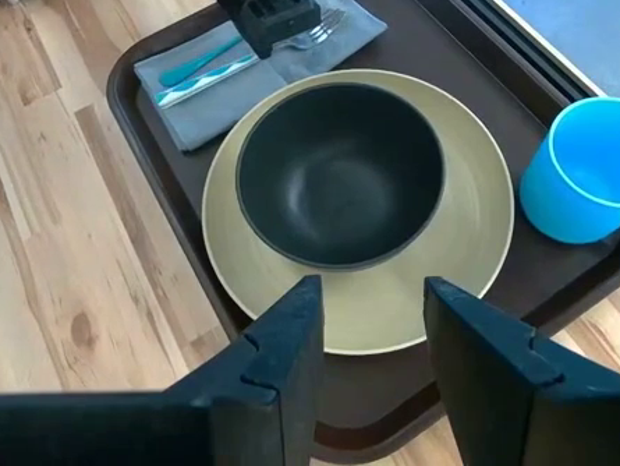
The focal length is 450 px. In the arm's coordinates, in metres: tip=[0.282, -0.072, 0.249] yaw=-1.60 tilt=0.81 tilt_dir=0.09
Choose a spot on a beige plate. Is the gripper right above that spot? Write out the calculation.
Beige plate: at (457, 250)
Spot straight below the gripper: (395, 390)
Error right in the picture ~ 0.055 m
Error up in the picture ~ 0.105 m
Picture right, in the arm's axes = (cos(yaw), sin(yaw)) = (cos(-1.60), sin(-1.60)) = (-0.029, -1.000)
Picture up, in the arm's axes = (-sin(yaw), cos(yaw)) = (1.000, -0.029)
Move = error right * picture right + error up * picture up = 0.055 * (-0.029, -1.000) + 0.105 * (1.000, -0.029) = (0.103, -0.058) m
Goal = tip + move = (0.282, -0.072) + (0.103, -0.058) = (0.385, -0.130) m
Length of the move = sqrt(0.103**2 + (-0.058)**2) = 0.118 m
Lined up (within 0.02 m)? 0.118 >= 0.02, so no
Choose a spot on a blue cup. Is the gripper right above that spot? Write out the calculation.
Blue cup: at (602, 172)
Spot straight below the gripper: (395, 390)
Error right in the picture ~ 0.175 m
Error up in the picture ~ 0.162 m
Picture right, in the arm's axes = (cos(yaw), sin(yaw)) = (cos(-1.60), sin(-1.60)) = (-0.029, -1.000)
Picture up, in the arm's axes = (-sin(yaw), cos(yaw)) = (1.000, -0.029)
Move = error right * picture right + error up * picture up = 0.175 * (-0.029, -1.000) + 0.162 * (1.000, -0.029) = (0.157, -0.180) m
Goal = tip + move = (0.282, -0.072) + (0.157, -0.180) = (0.439, -0.252) m
Length of the move = sqrt(0.157**2 + (-0.180)**2) = 0.239 m
Lined up (within 0.02 m)? 0.239 >= 0.02, so no
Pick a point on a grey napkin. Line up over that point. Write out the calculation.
Grey napkin: at (204, 116)
Spot straight below the gripper: (395, 390)
Error right in the picture ~ -0.171 m
Error up in the picture ~ 0.246 m
Picture right, in the arm's axes = (cos(yaw), sin(yaw)) = (cos(-1.60), sin(-1.60)) = (-0.029, -1.000)
Picture up, in the arm's axes = (-sin(yaw), cos(yaw)) = (1.000, -0.029)
Move = error right * picture right + error up * picture up = -0.171 * (-0.029, -1.000) + 0.246 * (1.000, -0.029) = (0.251, 0.164) m
Goal = tip + move = (0.282, -0.072) + (0.251, 0.164) = (0.533, 0.092) m
Length of the move = sqrt(0.251**2 + 0.164**2) = 0.300 m
Already lined up (within 0.02 m)? 0.300 >= 0.02, so no
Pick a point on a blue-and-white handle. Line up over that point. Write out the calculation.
Blue-and-white handle: at (169, 96)
Spot straight below the gripper: (395, 390)
Error right in the picture ~ -0.207 m
Error up in the picture ~ 0.267 m
Picture right, in the arm's axes = (cos(yaw), sin(yaw)) = (cos(-1.60), sin(-1.60)) = (-0.029, -1.000)
Picture up, in the arm's axes = (-sin(yaw), cos(yaw)) = (1.000, -0.029)
Move = error right * picture right + error up * picture up = -0.207 * (-0.029, -1.000) + 0.267 * (1.000, -0.029) = (0.273, 0.199) m
Goal = tip + move = (0.282, -0.072) + (0.273, 0.199) = (0.555, 0.127) m
Length of the move = sqrt(0.273**2 + 0.199**2) = 0.338 m
Already lined up (within 0.02 m)? 0.338 >= 0.02, so no
